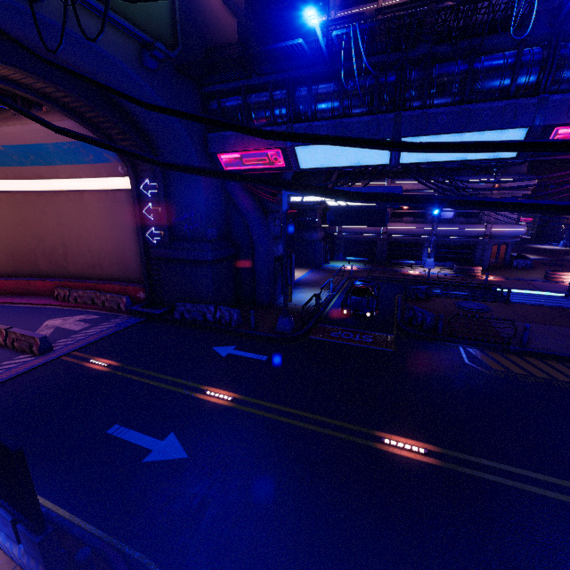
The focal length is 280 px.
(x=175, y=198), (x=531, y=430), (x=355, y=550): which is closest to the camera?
(x=355, y=550)

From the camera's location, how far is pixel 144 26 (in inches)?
431

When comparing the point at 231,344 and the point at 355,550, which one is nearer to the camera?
the point at 355,550

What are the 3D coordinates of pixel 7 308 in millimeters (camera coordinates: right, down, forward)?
(-18921, 1610, 19438)

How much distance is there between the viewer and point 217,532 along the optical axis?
6.02 meters

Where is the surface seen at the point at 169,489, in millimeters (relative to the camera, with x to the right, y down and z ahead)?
(-2806, 4973, 6934)

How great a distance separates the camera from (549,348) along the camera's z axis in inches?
525

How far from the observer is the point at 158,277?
1875 cm

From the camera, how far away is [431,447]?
320 inches

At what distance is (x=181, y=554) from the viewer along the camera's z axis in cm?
563

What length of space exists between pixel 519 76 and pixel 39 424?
20707mm

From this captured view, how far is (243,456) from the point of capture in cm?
785

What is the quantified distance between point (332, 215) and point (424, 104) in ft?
19.3

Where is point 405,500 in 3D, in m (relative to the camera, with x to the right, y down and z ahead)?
(2.82, 5.04, 6.65)

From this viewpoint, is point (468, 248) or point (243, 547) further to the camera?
point (468, 248)

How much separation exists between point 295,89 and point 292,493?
16019 mm

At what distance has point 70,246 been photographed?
827 inches

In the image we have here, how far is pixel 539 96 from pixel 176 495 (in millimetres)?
17343

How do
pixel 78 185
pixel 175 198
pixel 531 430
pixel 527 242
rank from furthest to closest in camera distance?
1. pixel 527 242
2. pixel 78 185
3. pixel 175 198
4. pixel 531 430

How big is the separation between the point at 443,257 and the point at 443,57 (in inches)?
929

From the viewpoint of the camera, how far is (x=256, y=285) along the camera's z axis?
61.5 ft

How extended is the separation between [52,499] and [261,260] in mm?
13809
